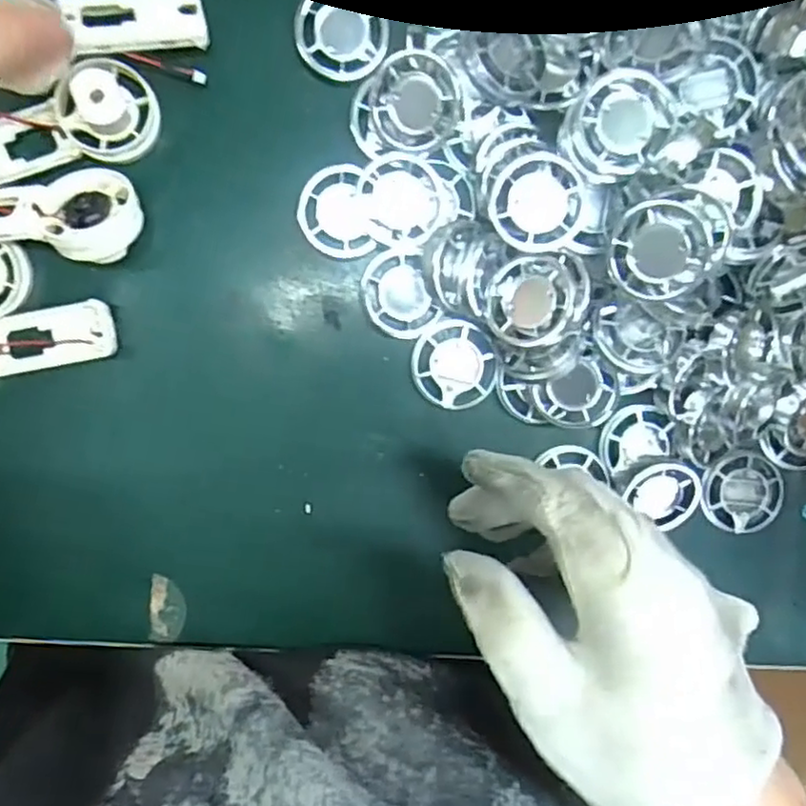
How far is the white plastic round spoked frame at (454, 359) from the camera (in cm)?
30.9
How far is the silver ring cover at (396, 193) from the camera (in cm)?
29.4
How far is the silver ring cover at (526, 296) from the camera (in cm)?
28.8
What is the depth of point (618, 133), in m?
0.264
